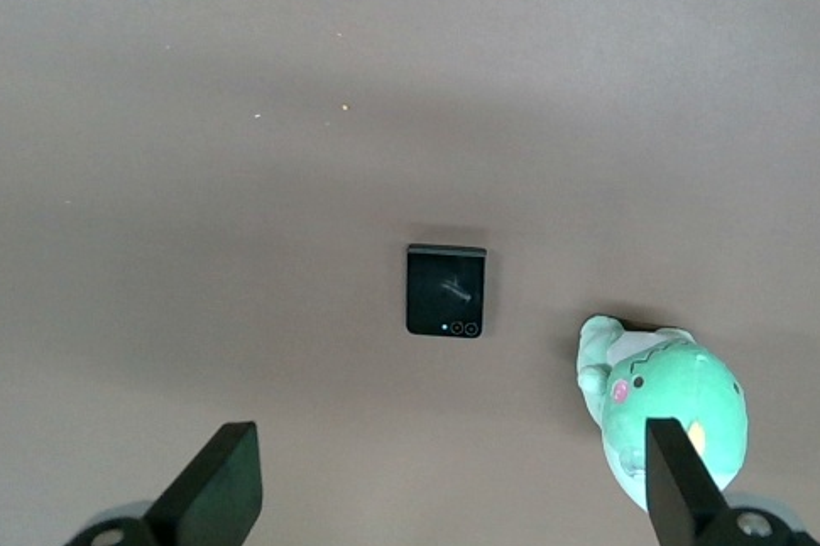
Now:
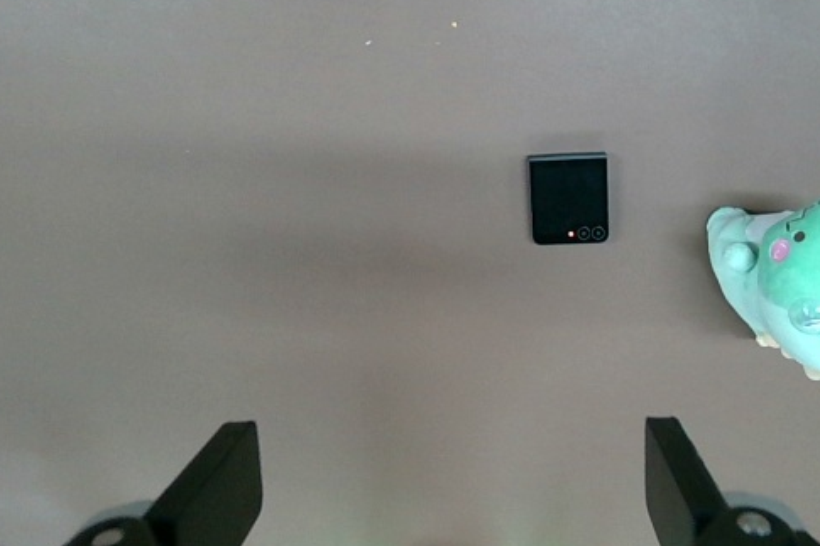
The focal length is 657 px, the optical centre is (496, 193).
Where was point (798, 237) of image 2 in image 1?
[637, 382]
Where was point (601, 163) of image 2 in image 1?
[479, 261]
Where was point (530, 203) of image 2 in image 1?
[406, 292]
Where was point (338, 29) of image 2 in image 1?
[227, 99]
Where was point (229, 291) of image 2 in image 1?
[101, 345]
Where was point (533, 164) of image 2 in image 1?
[411, 256]
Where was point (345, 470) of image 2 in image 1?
hidden
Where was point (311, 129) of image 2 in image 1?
[194, 195]
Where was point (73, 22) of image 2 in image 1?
out of view
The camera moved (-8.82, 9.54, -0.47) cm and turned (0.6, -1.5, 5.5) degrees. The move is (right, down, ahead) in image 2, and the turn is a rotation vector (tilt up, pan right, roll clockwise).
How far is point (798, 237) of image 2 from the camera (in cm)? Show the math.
Same point in image 1: (637, 382)
Lens distortion: small
Without the rotation = (637, 382) rotated by (-0.6, 1.5, -5.5) degrees = (674, 375)
Shift in y = 375 − 237 = 138 px
Pixels from centre = 375 − 193 = 182 px
Depth = (focal length × move down − pixels from centre × move ahead) / shift = (657 × 9.54 − 182 × (-0.47)) / 138 = (6267.78 − (-85.54)) / 138 = 6353.32 / 138 = 46.0 cm
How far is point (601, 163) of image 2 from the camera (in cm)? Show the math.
Same point in image 1: (479, 261)
Lens distortion: small
Without the rotation = (479, 261) rotated by (-0.6, 1.5, -5.5) degrees = (503, 268)
Shift in y = 268 − 163 = 105 px
Pixels from centre = 268 − 193 = 75 px
Depth = (focal length × move down − pixels from centre × move ahead) / shift = (657 × 9.54 − 75 × (-0.47)) / 105 = (6267.78 − (-35.25)) / 105 = 6303.03 / 105 = 60.0 cm
